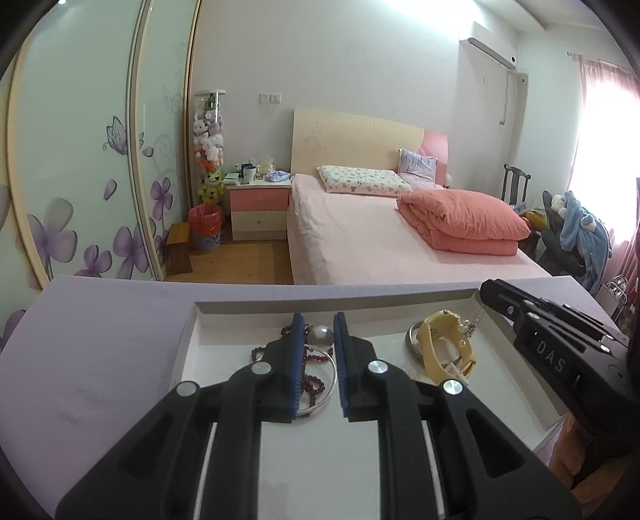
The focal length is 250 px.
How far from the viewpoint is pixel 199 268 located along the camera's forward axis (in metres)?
1.514

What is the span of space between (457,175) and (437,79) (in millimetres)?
1054

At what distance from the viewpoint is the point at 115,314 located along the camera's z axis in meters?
0.210

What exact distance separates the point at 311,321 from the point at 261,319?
0.157 ft

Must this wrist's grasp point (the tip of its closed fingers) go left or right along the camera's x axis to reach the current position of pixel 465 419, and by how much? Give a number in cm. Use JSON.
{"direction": "right", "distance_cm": 3.9}

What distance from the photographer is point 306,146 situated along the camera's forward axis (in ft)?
6.009

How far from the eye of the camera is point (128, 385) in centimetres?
14.7

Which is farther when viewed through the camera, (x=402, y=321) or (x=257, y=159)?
(x=257, y=159)

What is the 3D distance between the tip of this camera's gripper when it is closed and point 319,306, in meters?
0.104

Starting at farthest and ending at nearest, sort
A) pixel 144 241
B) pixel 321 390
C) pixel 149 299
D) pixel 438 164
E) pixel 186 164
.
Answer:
1. pixel 438 164
2. pixel 186 164
3. pixel 144 241
4. pixel 149 299
5. pixel 321 390

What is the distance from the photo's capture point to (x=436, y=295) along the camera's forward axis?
25.9 centimetres

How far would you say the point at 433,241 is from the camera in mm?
1122

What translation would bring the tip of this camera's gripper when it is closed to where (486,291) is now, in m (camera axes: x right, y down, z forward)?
(0.122, -0.012, 0.019)

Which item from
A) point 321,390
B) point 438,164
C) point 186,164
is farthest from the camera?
point 438,164

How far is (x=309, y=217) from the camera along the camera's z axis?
128.0cm

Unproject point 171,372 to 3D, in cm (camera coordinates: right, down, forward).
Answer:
(-13.0, 9.8, 17.2)

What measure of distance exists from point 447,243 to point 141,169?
5.411ft

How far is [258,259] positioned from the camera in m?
1.684

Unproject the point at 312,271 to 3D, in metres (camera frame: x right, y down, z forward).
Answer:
(-0.026, 0.039, 0.948)

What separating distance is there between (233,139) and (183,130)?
441 mm

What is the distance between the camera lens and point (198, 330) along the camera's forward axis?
0.204 metres

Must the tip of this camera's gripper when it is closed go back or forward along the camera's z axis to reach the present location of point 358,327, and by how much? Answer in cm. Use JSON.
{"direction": "forward", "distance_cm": 11.0}

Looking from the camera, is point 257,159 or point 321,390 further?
point 257,159

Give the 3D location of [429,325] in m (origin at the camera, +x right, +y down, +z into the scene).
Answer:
(0.103, 0.060, 0.210)

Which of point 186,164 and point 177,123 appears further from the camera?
point 186,164

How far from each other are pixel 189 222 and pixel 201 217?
0.127 m

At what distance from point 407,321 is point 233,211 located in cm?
170.8
